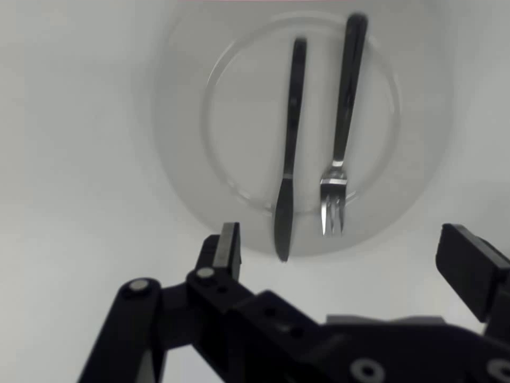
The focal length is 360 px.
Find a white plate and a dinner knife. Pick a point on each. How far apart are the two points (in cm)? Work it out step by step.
White plate: pixel (180, 133), depth: about 32.4 cm
Dinner knife: pixel (292, 125), depth: about 32.7 cm
Difference across the image: about 10.1 cm
Depth difference = 32.7 - 32.4 = 0.3 cm
Straight-line distance = sqrt(difference across the image^2 + depth difference^2) = sqrt(10.1^2 + 0.3^2) = 10.1 cm
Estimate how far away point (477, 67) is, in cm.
31.4
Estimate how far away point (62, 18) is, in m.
0.30
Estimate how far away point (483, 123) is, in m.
0.33
